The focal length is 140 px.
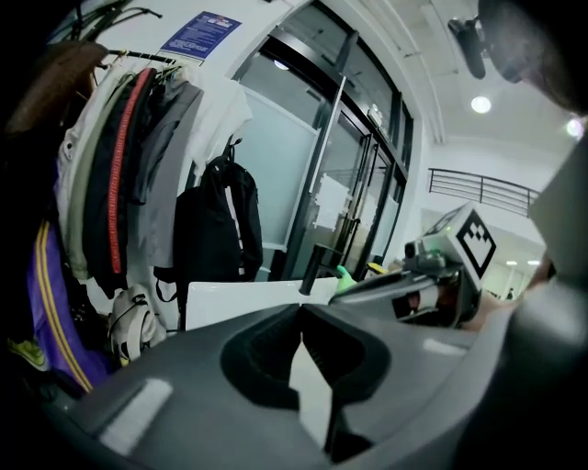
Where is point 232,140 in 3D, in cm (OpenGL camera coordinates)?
(-29.1, 41.4, -51.1)

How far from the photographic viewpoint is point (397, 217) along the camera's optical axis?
2.744 metres

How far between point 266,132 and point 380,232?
2.555 metres

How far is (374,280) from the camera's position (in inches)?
6.42

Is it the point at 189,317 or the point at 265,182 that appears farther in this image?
the point at 265,182

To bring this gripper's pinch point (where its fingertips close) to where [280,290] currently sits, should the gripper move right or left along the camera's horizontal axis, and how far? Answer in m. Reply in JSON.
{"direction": "left", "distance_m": 0.066}

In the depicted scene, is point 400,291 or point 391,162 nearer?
point 400,291

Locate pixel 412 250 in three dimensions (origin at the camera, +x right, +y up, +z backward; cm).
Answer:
(14.0, -2.0, -14.0)

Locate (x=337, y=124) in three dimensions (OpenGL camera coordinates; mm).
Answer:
(440, 1246, -1292)

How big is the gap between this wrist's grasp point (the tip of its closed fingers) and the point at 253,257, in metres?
0.476

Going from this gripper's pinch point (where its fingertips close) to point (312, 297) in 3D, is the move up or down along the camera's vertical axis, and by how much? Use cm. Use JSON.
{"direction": "down", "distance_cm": 16.5}

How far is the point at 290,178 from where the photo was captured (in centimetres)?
122.9

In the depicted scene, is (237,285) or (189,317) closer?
(189,317)

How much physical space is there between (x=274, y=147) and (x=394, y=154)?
225.0 cm

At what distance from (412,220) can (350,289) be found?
352.5 cm

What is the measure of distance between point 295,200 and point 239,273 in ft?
3.130

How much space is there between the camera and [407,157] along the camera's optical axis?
256.3cm

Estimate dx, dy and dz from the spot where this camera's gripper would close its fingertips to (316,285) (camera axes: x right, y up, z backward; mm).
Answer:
(63, -149, -415)

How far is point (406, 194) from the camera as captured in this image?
261.0cm

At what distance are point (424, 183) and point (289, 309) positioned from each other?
424.4cm

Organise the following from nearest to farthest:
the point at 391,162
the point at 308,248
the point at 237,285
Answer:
the point at 237,285, the point at 308,248, the point at 391,162

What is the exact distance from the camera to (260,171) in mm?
1054

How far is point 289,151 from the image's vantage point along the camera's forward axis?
44.94 inches

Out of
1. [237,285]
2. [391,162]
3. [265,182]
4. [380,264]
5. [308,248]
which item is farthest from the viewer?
[380,264]

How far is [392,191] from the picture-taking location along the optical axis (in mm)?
2525

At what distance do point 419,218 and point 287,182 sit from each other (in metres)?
3.563

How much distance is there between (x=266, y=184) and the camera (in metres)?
1.118
